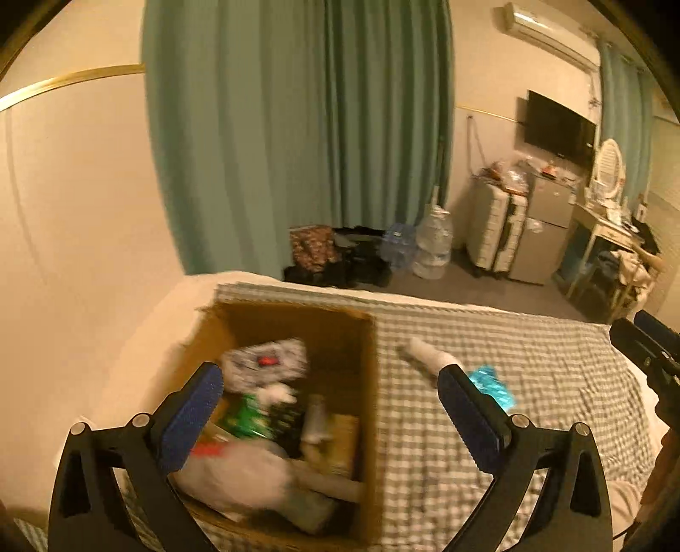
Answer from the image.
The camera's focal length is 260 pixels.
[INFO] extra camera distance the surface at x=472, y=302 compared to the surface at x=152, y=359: 0.978 m.
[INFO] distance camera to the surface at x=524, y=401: 0.303 m.
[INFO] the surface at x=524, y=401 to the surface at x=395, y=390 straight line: 0.224 m.
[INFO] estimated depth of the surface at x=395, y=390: 0.353 m.
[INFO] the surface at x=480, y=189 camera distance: 1.395 m.
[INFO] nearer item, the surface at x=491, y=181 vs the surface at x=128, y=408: The surface at x=128, y=408.
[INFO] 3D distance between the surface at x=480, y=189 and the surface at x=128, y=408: 1.893 m.
